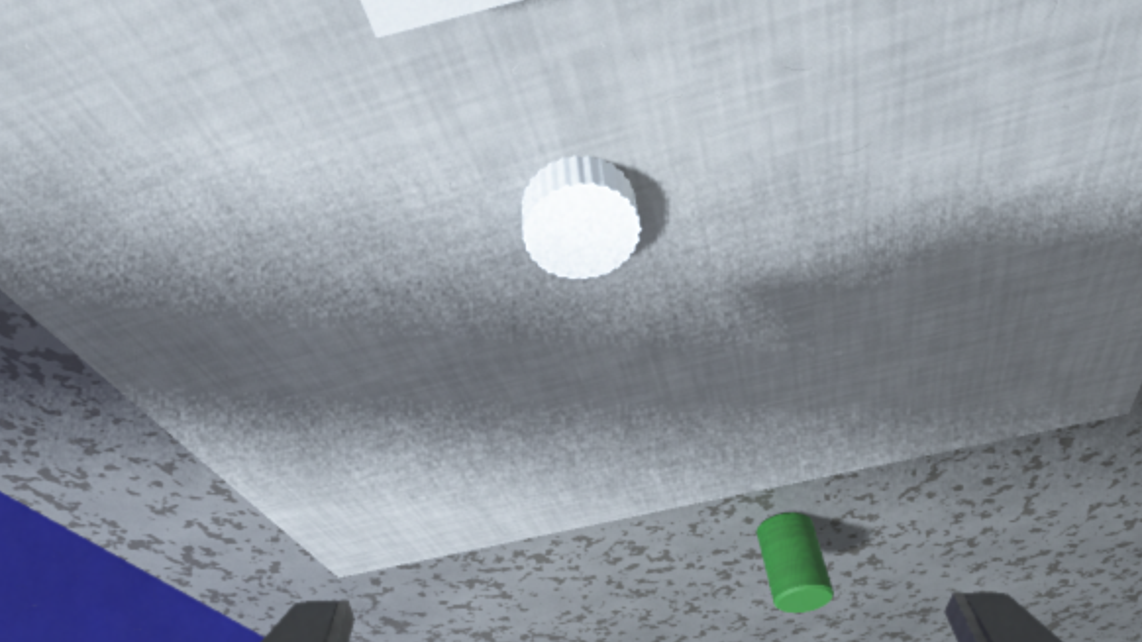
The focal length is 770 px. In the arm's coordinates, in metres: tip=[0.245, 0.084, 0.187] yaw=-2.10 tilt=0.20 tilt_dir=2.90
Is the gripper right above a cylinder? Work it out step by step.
Cylinder: pixel (793, 562)
Where the gripper would land: (593, 192)
Offset right in the picture ≈ 0.086 m
Offset up in the picture ≈ -0.186 m
Picture right, in the arm's axes = (cos(yaw), sin(yaw)) = (cos(-2.10), sin(-2.10)) = (-0.505, -0.863)
Picture up, in the arm's axes = (-sin(yaw), cos(yaw)) = (0.863, -0.505)
Move = offset right · picture right + offset up · picture up = 0.086 · (-0.505, -0.863) + (-0.186) · (0.863, -0.505) = (-0.204, 0.020) m
Target = tip + move = (0.245, 0.084) + (-0.204, 0.020) = (0.041, 0.104) m
Length of the move = √((-0.204)² + 0.020²) = 0.205 m
Lined up (within 0.02 m)? 0.205 ≥ 0.02, so no
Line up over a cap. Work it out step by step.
Cap: pixel (579, 218)
Where the gripper would land: (593, 192)
Offset right in the picture ≈ -0.004 m
Offset up in the picture ≈ -0.008 m
Picture right, in the arm's axes = (cos(yaw), sin(yaw)) = (cos(-2.10), sin(-2.10)) = (-0.505, -0.863)
Picture up, in the arm's axes = (-sin(yaw), cos(yaw)) = (0.863, -0.505)
Move = offset right · picture right + offset up · picture up = -0.004 · (-0.505, -0.863) + (-0.008) · (0.863, -0.505) = (-0.005, 0.007) m
Target = tip + move = (0.245, 0.084) + (-0.005, 0.007) = (0.240, 0.091) m
Length of the move = √((-0.005)² + 0.007²) = 0.009 m
Lined up to begin with (within 0.02 m)? 0.009 < 0.02, so yes
